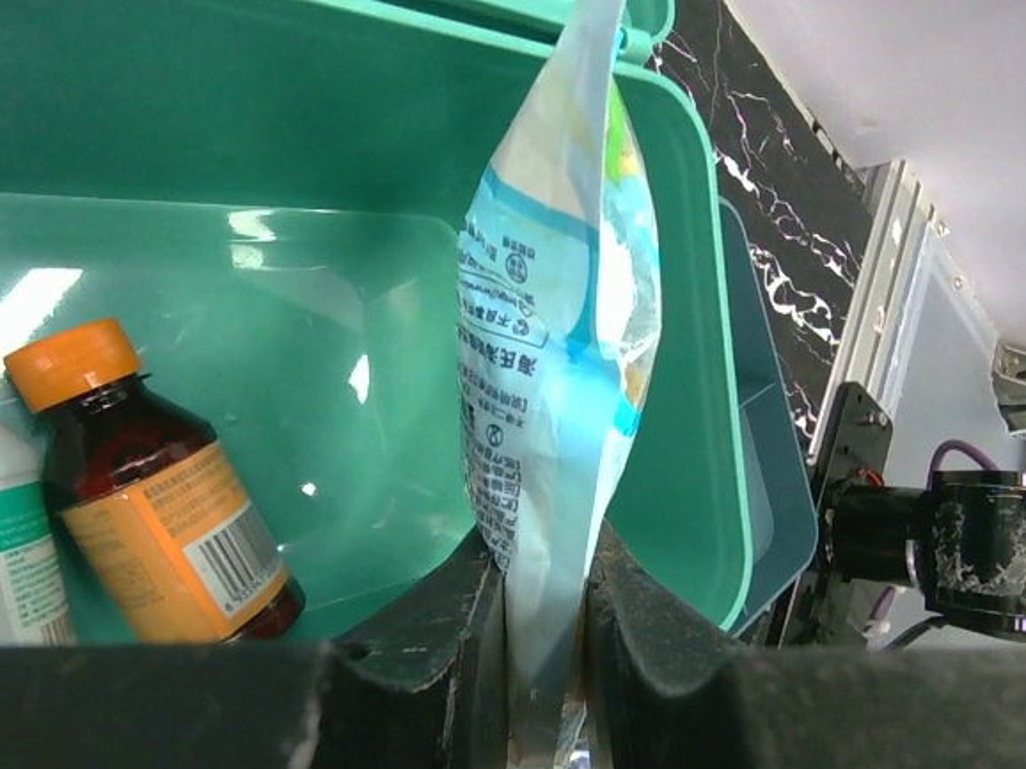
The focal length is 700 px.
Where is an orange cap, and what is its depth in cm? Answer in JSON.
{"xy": [75, 363], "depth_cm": 17.3}
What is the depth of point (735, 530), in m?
0.21
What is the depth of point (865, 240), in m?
0.51
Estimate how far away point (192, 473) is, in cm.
18.5
